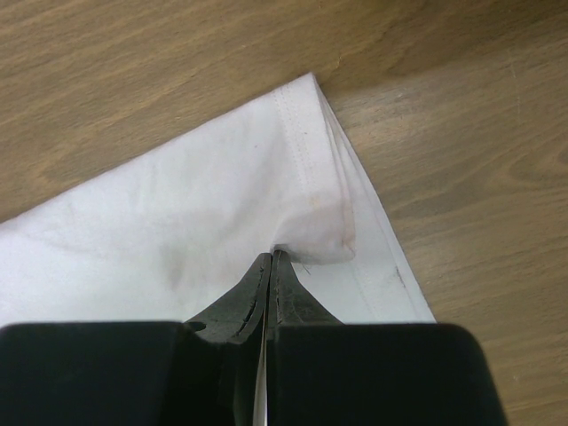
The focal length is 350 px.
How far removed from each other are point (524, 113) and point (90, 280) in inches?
8.82

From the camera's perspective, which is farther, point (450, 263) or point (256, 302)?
point (450, 263)

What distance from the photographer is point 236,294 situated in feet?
0.320

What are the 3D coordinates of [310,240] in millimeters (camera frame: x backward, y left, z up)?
(-168, -12, -12)

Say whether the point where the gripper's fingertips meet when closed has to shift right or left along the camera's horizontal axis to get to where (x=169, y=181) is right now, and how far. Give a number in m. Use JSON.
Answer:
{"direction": "left", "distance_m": 0.049}

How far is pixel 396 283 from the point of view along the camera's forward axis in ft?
0.569

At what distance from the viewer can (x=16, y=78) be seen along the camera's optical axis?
0.550 ft

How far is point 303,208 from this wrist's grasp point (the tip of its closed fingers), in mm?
32

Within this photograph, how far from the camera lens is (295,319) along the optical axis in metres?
0.079

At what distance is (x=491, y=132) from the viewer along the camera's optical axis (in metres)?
0.160

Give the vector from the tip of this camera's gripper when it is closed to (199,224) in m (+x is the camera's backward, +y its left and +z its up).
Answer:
(-0.020, 0.036, 0.015)

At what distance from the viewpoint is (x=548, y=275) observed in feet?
0.558

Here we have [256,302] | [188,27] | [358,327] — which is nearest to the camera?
[358,327]

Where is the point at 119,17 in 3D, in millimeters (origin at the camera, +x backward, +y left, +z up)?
(-160, 77, 92)

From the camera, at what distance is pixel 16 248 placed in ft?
0.576

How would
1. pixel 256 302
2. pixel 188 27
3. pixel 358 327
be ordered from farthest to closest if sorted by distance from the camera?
pixel 188 27 → pixel 256 302 → pixel 358 327

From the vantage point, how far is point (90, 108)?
168 millimetres

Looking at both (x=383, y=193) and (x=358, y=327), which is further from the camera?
(x=383, y=193)

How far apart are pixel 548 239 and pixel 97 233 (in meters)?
0.220

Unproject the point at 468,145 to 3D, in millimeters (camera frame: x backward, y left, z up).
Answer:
(-161, -85, 33)

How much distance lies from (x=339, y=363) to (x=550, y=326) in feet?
0.648

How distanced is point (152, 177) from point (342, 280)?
0.344 feet

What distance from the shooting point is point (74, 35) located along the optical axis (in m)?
0.162

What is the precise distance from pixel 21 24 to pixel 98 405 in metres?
0.202

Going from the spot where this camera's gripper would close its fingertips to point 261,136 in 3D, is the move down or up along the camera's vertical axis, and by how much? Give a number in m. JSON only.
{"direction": "up", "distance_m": 0.055}

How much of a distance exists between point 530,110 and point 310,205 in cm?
10.9

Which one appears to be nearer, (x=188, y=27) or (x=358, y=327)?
(x=358, y=327)
